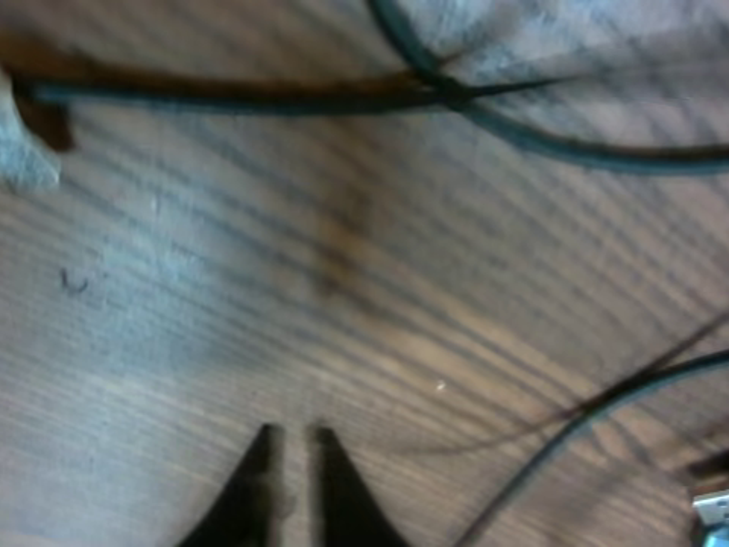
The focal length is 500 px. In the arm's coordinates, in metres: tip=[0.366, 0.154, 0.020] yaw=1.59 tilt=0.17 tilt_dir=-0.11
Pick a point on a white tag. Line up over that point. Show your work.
White tag: at (15, 154)
Where the gripper would land: (300, 353)
Gap right in the image ≈ -0.050 m
Gap up in the image ≈ 0.050 m
Image right, in the arm's axes = (cos(yaw), sin(yaw)) = (cos(1.59), sin(1.59)) = (-0.019, 1.000)
Image up, in the arm's axes = (-sin(yaw), cos(yaw)) = (-1.000, -0.019)
Move = gap right × image right + gap up × image up = -0.050 × (-0.019, 1.000) + 0.050 × (-1.000, -0.019) = (-0.049, -0.051) m
Goal = tip + move = (0.366, 0.154) + (-0.049, -0.051) = (0.317, 0.103) m
Length of the move = √((-0.049)² + (-0.051)²) = 0.071 m
Lined up to begin with (within 0.02 m)? 0.071 ≥ 0.02, so no
